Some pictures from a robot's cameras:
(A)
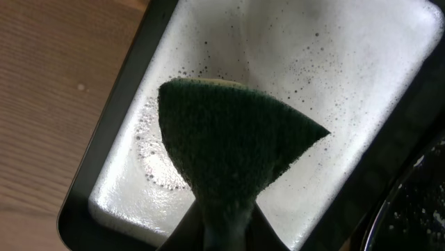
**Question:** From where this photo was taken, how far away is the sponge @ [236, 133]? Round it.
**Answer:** Approximately 7 centimetres

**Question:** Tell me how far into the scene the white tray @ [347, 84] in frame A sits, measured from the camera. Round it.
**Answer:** Approximately 17 centimetres

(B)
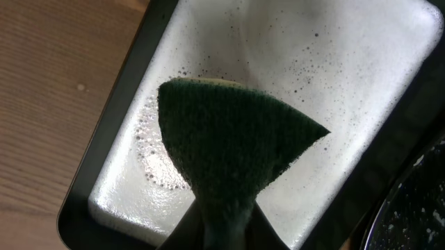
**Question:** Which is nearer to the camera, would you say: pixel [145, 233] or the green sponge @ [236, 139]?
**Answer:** The green sponge @ [236, 139]

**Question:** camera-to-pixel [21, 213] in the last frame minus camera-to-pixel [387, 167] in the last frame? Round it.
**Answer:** Approximately 3 centimetres

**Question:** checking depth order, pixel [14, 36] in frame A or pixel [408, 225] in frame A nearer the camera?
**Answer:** Pixel [14, 36] in frame A

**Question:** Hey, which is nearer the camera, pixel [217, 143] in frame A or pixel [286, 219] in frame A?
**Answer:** Pixel [217, 143] in frame A

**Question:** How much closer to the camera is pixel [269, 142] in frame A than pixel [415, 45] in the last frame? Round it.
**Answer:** 9 centimetres

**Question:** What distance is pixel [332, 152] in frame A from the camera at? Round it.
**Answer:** Approximately 18 centimetres

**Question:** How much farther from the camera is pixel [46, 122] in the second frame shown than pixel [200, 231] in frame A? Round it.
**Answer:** 10 centimetres

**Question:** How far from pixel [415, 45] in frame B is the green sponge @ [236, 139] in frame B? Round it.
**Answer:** Approximately 18 centimetres

